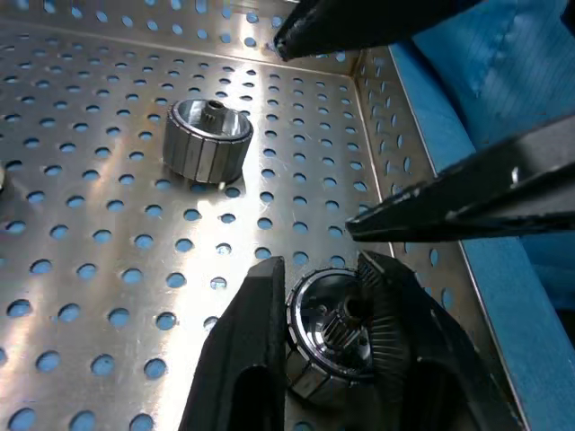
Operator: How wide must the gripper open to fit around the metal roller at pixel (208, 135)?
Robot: About 3.7 cm
